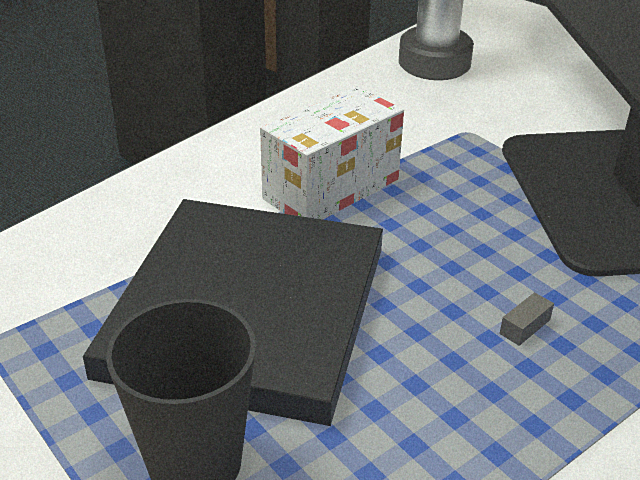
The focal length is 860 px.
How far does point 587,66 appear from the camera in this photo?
3.382 ft

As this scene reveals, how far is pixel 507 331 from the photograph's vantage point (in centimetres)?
64.7

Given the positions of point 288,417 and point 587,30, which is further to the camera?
point 587,30

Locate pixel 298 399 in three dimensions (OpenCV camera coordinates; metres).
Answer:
(-0.014, 0.106, 0.571)

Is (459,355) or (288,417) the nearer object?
(288,417)

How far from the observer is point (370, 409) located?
593 mm

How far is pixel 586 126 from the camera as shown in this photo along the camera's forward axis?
36.04 inches

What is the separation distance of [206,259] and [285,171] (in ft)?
0.379

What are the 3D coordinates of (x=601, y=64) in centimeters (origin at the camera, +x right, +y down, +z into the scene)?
(26.6, -16.6, 80.8)

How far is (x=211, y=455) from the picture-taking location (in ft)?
1.644

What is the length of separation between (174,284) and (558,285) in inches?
12.22

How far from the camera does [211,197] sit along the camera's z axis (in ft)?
2.623

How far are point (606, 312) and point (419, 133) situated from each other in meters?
0.305

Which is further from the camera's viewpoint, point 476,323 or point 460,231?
point 460,231

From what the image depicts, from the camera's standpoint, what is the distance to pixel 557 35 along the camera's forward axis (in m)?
1.101

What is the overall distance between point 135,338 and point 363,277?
212mm

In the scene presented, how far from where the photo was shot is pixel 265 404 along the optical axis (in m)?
0.582
